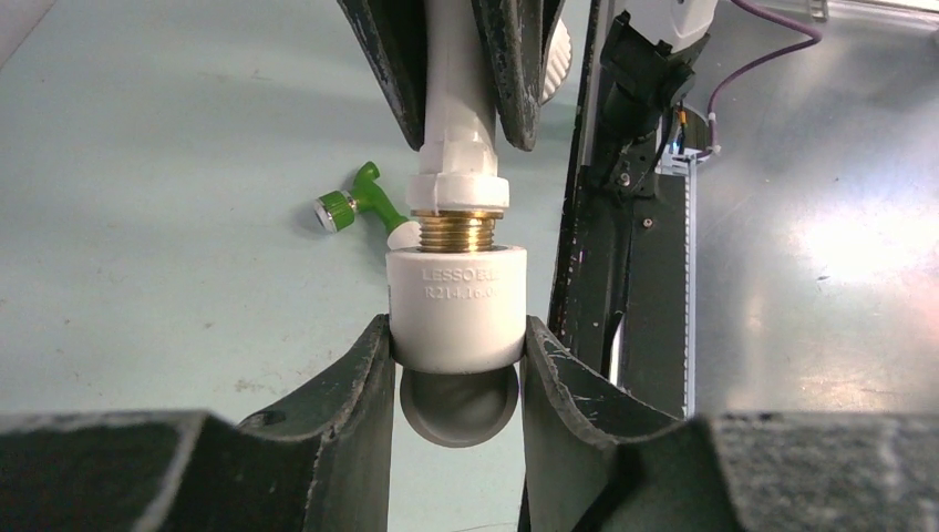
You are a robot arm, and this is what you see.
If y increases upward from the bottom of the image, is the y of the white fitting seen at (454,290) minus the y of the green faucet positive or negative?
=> negative
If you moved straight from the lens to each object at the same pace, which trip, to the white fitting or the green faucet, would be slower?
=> the green faucet
